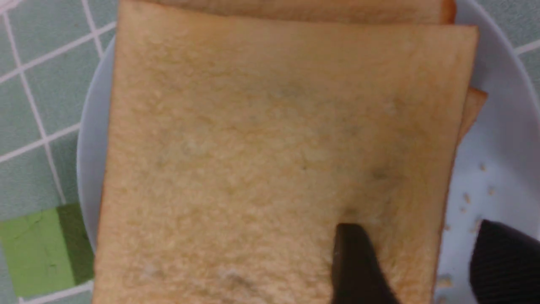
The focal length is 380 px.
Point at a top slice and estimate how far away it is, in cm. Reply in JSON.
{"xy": [274, 148], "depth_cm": 11.1}
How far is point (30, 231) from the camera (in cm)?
17.3
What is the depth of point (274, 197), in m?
0.112
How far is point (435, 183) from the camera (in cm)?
10.4
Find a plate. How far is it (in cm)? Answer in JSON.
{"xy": [498, 139], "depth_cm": 13.9}
